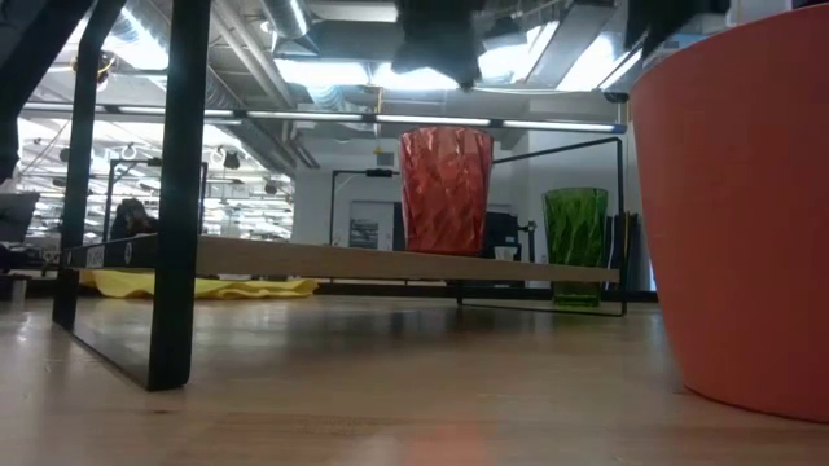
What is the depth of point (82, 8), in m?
0.415
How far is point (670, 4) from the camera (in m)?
0.540
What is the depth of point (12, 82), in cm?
38.5
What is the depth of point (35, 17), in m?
0.379
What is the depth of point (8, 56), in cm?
37.3
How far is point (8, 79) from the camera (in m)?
0.381
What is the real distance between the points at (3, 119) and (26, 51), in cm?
6.7
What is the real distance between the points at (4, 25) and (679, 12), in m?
0.717
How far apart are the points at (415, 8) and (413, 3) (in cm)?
1.8
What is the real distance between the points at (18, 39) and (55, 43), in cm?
3.3
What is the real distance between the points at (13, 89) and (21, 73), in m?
0.017
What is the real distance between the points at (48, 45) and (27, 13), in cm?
3.0
